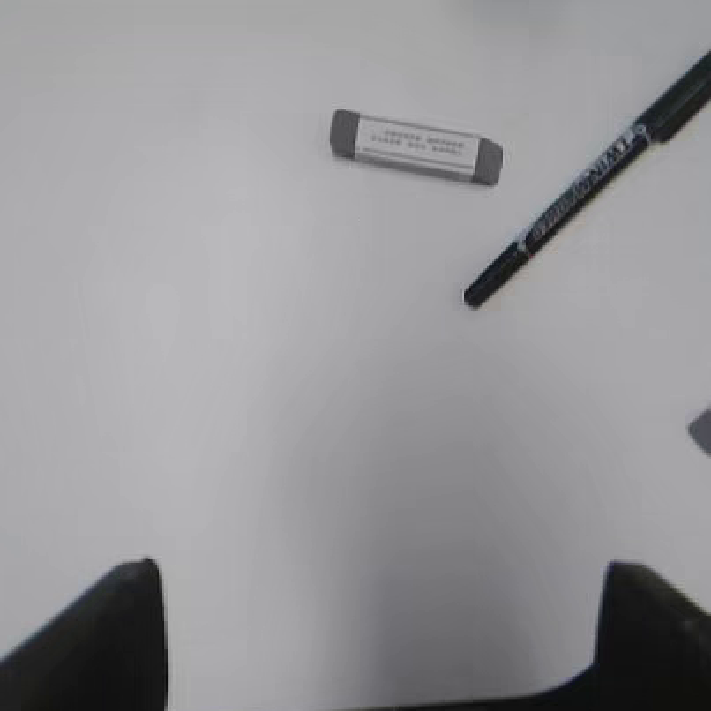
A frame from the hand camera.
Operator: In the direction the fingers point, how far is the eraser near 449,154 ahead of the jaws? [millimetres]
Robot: Something like 234 millimetres.
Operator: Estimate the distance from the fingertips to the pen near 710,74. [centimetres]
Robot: About 29 centimetres from the pen near 710,74.
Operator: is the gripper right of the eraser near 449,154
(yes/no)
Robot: no
